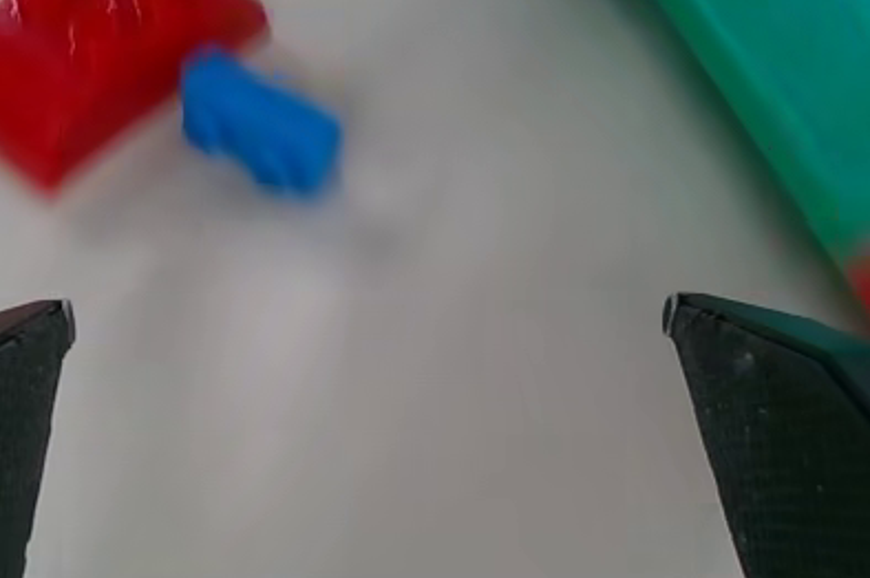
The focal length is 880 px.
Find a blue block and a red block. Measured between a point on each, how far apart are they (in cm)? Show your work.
Blue block: pixel (243, 118), depth ≈ 16.6 cm
Red block: pixel (82, 47), depth ≈ 16.2 cm
Gap in the image plane ≈ 3.2 cm
Depth gap = 16.6 - 16.2 = 0.4 cm
Distance = √(gap in the image plane² + depth gap²) = √(3.2² + 0.4²) = 3.2 cm
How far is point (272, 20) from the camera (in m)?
0.202
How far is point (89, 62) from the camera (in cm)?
16.0
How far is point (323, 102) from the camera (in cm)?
19.0
